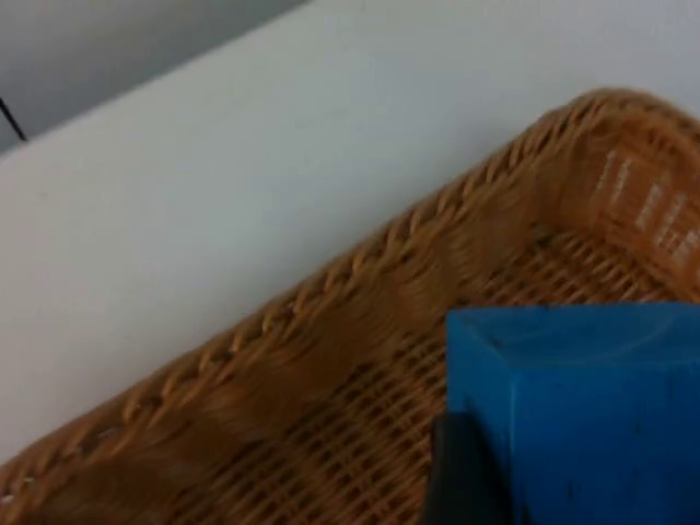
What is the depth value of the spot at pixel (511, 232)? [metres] 0.296
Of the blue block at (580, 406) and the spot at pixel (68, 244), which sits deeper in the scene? spot at pixel (68, 244)
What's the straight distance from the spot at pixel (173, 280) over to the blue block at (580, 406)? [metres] 0.228
